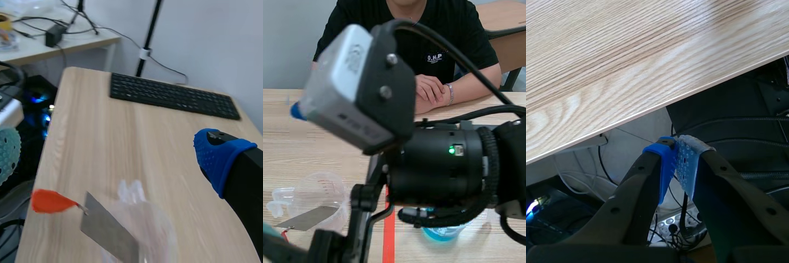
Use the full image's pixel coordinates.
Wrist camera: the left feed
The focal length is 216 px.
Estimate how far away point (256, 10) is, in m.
0.627
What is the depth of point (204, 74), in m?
0.806
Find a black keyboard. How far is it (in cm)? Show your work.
Location: (173, 96)
Edges: (111, 85), (236, 108)
Size in pixels = sqrt((236 - 111)^2 + (108 - 85)^2) = 127 px
Actual size: about 40.8 cm
Depth = focal length * actual size / size in pixels = 216 * 40.8 / 127 = 69.4 cm
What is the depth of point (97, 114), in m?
0.530
